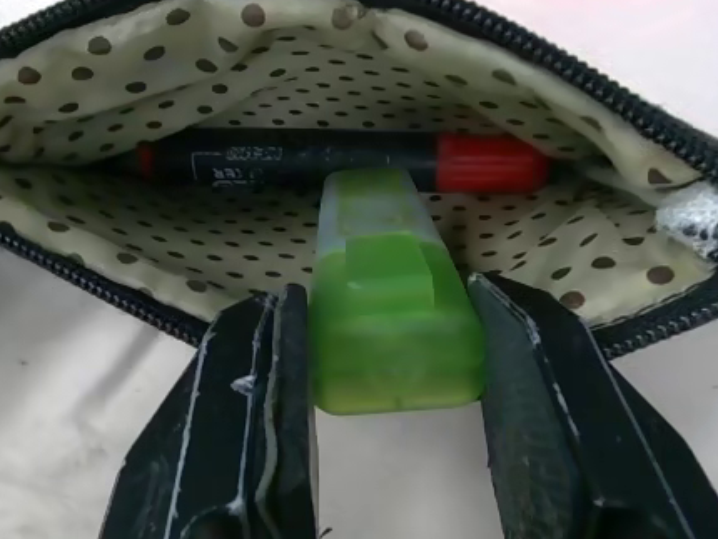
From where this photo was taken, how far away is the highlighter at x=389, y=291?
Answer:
9.6 centimetres.
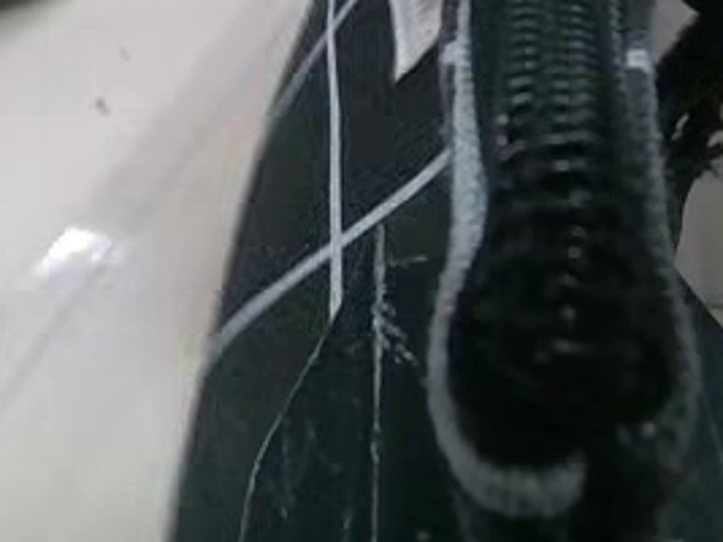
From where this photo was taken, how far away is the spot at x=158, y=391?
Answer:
18.7 centimetres.
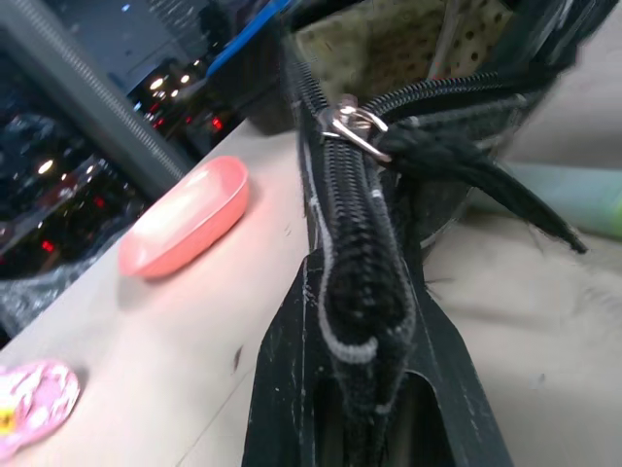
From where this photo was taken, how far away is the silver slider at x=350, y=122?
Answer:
7.3 centimetres.
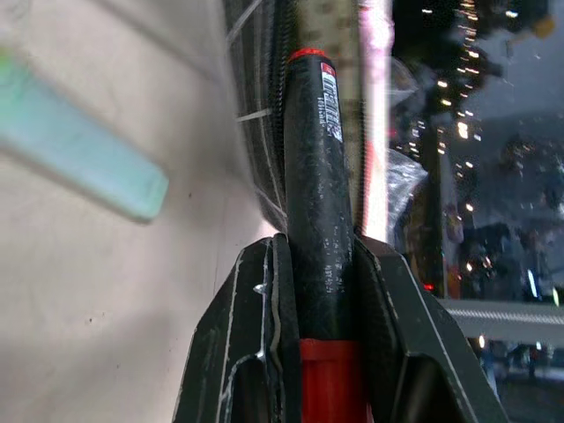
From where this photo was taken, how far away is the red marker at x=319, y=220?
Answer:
8.5 centimetres.
